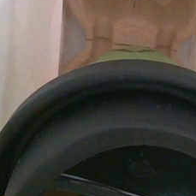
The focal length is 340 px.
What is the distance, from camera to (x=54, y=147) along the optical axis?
0.077 metres

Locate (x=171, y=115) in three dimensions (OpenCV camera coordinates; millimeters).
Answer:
(17, 4, 77)

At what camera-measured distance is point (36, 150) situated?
82 millimetres

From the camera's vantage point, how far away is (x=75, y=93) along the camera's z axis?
88 millimetres

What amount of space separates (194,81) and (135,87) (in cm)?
1.5

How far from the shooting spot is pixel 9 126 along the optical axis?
0.306 ft

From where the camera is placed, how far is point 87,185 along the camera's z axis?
0.079m

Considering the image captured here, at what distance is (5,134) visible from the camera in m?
0.094

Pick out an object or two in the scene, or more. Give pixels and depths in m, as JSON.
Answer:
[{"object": "coffee cup", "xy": [136, 158], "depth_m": 0.078}]

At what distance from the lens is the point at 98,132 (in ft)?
0.239

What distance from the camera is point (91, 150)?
74 mm

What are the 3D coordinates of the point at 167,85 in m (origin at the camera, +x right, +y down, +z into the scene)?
(0.018, -0.003, 0.084)
